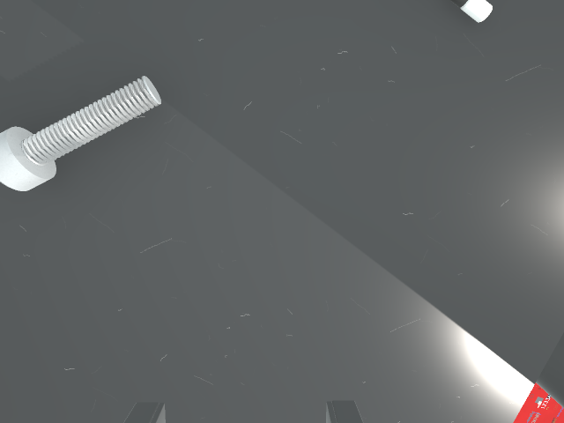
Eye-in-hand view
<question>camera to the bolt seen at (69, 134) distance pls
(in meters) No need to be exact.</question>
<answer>0.18</answer>
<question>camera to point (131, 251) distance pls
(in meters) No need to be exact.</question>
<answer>0.22</answer>
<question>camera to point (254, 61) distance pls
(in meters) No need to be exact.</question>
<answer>0.20</answer>
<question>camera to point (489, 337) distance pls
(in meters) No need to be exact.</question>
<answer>0.24</answer>
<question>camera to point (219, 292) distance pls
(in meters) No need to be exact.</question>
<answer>0.23</answer>
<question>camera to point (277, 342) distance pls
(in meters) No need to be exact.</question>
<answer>0.24</answer>
